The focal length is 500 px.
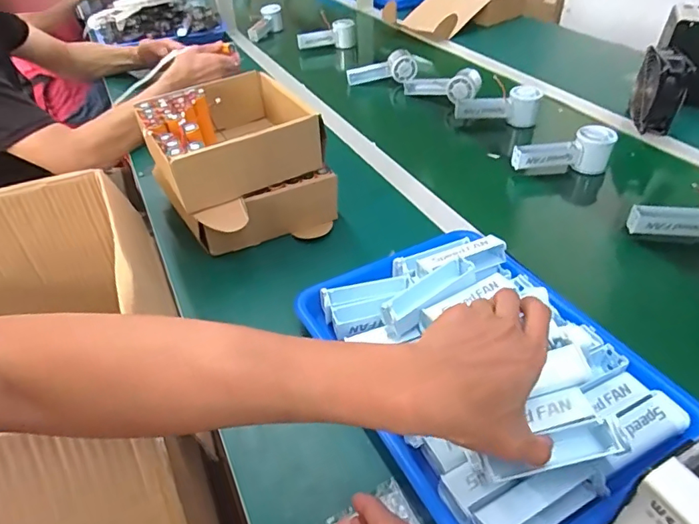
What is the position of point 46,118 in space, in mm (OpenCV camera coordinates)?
(-488, -231, 797)

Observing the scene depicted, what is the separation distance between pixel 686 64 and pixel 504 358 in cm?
74.1

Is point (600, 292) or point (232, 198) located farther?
point (600, 292)

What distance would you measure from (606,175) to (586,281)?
20.3 cm

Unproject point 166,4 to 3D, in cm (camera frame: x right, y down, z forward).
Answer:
(-49.0, -68.9, 132.4)

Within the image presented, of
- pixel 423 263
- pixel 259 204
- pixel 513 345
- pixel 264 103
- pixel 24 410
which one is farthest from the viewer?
pixel 264 103

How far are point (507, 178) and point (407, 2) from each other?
0.959 metres

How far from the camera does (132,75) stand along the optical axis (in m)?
1.168

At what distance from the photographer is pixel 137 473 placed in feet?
1.200

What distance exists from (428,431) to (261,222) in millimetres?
407

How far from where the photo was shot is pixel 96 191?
0.625 m

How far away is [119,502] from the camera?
1.191ft

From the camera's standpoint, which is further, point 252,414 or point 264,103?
point 264,103

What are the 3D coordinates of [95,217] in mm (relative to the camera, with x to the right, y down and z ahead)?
(-332, -58, 647)

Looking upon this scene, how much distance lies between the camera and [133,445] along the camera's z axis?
1.198 ft

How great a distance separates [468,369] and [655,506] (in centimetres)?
11.6

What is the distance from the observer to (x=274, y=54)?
4.806 ft

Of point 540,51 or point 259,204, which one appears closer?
point 259,204

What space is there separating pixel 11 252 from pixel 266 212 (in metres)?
0.330

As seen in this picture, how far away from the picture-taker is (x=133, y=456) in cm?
36.4

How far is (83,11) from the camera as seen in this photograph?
59.64 inches

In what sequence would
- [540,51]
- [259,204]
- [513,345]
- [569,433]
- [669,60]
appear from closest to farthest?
1. [513,345]
2. [569,433]
3. [259,204]
4. [669,60]
5. [540,51]

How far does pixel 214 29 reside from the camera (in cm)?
133.3
